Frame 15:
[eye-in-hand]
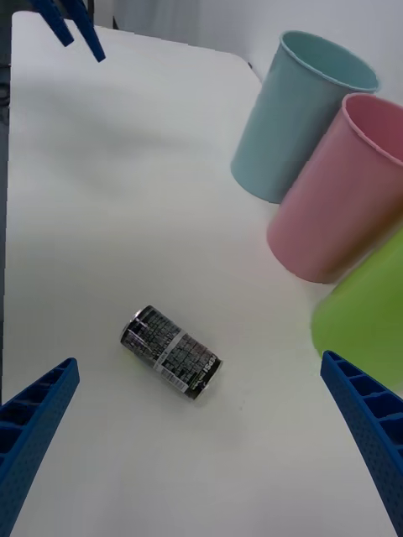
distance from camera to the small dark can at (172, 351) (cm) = 34
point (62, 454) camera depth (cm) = 30
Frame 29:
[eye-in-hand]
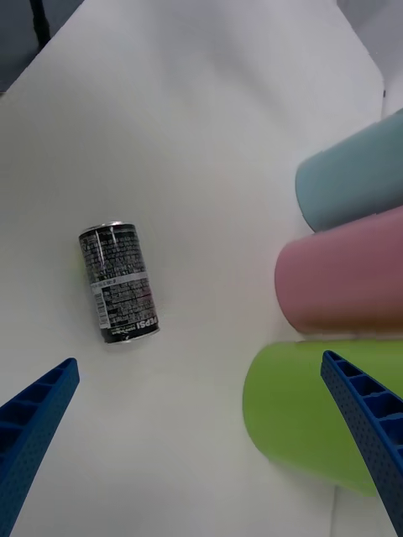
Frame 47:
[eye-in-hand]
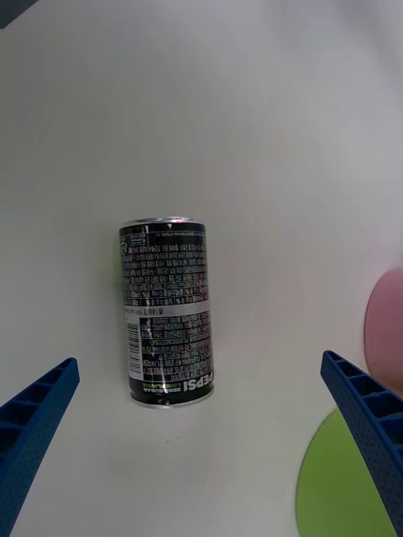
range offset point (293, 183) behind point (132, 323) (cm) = 11
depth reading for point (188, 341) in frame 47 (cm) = 19
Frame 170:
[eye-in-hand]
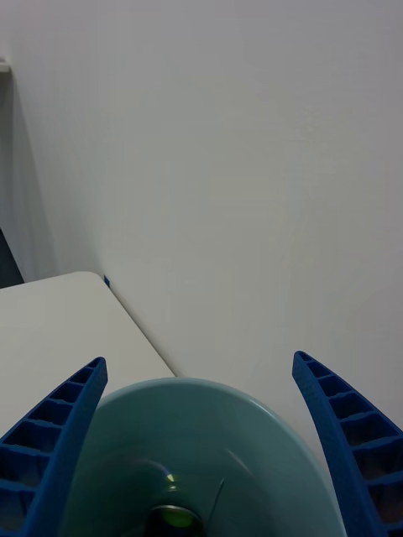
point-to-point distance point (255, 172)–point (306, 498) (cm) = 26
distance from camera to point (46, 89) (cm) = 74
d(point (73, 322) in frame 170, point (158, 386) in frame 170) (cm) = 39
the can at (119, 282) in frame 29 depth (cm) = 29
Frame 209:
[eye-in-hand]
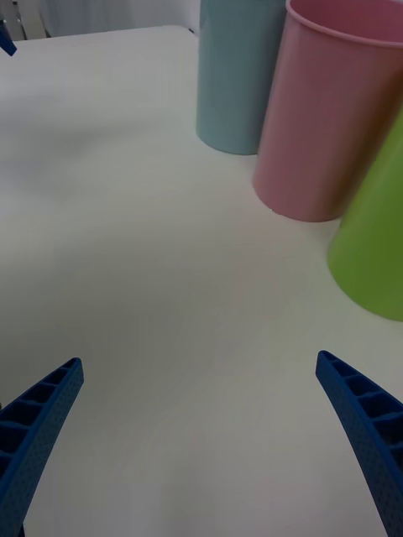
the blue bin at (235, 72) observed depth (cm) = 45
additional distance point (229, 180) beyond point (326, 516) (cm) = 25
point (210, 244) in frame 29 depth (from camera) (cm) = 42
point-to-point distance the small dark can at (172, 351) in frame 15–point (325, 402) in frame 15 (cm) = 21
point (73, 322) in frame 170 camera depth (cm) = 57
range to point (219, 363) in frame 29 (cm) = 39
